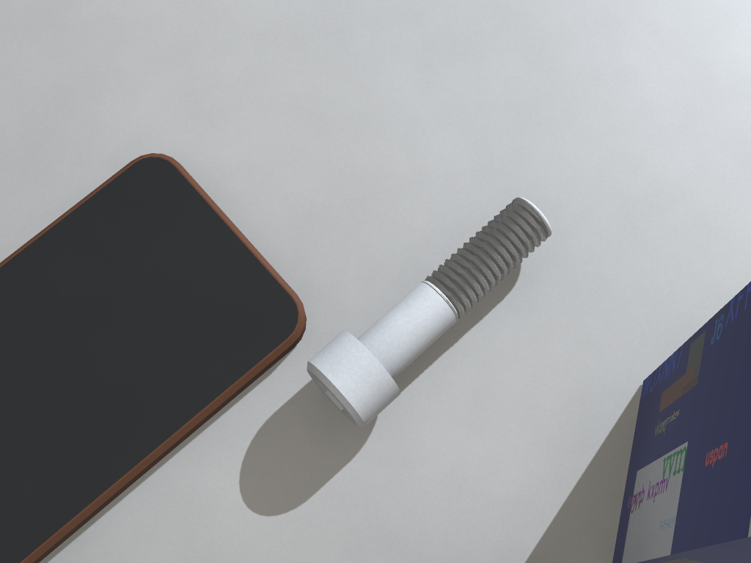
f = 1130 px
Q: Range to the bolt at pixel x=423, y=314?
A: ~32.1 centimetres
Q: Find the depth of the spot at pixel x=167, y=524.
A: ~32.4 centimetres
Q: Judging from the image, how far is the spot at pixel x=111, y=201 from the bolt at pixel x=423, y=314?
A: ~10.3 centimetres
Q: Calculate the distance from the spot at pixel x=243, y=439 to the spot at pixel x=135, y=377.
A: ~3.6 centimetres
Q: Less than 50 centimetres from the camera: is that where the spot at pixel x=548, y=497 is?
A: yes
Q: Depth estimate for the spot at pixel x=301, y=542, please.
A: ~32.3 centimetres
